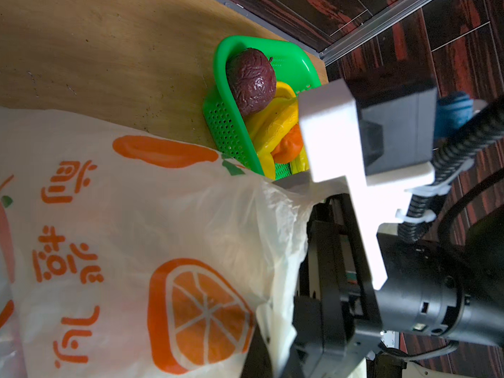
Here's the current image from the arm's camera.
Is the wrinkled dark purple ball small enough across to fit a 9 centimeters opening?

yes

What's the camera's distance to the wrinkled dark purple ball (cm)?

30 centimeters

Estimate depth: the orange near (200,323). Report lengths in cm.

10 centimeters

